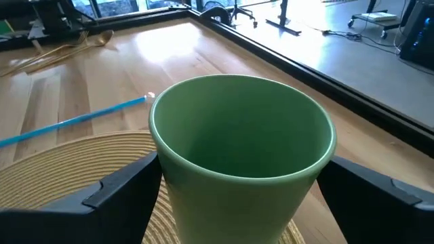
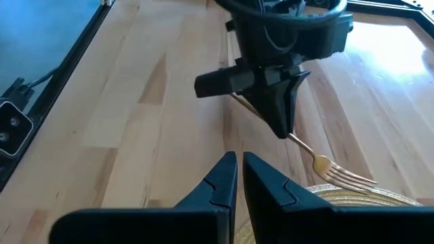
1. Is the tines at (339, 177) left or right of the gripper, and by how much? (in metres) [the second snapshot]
0.134 meters right
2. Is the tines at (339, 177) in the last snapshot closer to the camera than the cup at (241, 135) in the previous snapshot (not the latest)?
no
